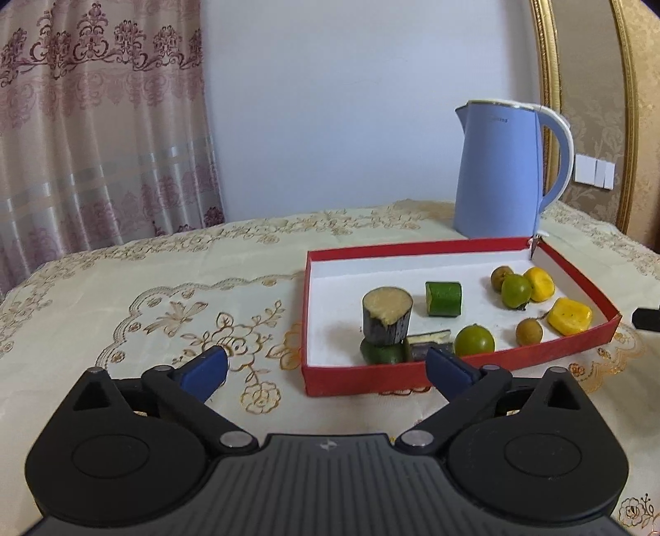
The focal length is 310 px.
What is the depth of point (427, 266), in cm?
36.9
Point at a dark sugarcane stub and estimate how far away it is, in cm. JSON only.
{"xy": [387, 316], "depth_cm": 20.0}
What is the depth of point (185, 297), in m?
0.350
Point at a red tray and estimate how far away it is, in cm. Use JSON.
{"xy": [402, 377], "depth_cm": 20.2}
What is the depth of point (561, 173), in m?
0.369
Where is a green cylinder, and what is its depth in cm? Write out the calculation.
Location: (444, 298)
Edges: (443, 281), (443, 317)
Apparent size = 317 - 281 = 36 px
Real size ≈ 3.4 cm
Depth = focal length · real size / apparent size = 310 · 3.4 / 36 = 29.3 cm
